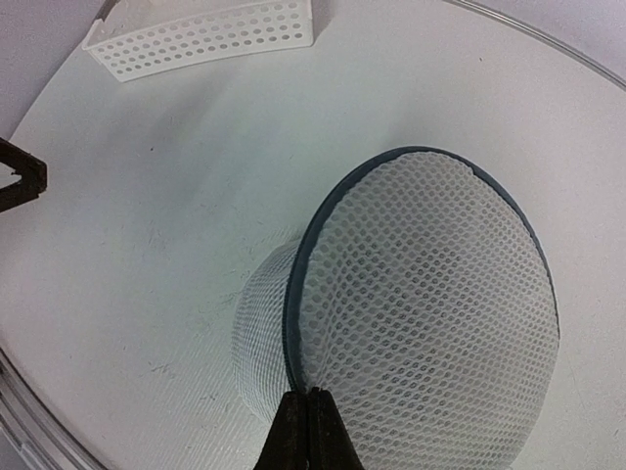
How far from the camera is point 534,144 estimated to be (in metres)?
0.29

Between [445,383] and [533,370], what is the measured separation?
64 millimetres

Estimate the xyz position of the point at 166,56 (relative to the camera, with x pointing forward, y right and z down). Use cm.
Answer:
(34.7, -17.1, -22.0)

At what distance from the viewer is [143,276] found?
301 mm

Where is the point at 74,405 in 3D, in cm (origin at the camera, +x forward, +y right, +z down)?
(27.2, -25.0, 18.4)

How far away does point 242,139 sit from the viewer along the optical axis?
12.96 inches

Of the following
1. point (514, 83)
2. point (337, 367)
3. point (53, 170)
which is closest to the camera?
point (337, 367)

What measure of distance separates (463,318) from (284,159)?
0.781ft

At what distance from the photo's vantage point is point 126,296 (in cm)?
29.8

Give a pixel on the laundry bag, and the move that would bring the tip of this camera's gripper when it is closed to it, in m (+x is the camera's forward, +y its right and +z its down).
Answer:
(421,323), offset (0.018, 0.040, -0.020)

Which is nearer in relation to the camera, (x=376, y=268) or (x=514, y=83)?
(x=376, y=268)

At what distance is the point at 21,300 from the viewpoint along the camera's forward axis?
31.6cm

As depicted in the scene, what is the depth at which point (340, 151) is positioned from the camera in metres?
0.31

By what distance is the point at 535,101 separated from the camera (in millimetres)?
302

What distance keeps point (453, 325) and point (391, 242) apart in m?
0.04

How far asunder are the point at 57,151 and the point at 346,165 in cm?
39.6

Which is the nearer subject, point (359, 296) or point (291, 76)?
point (359, 296)

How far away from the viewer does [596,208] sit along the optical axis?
0.26 m
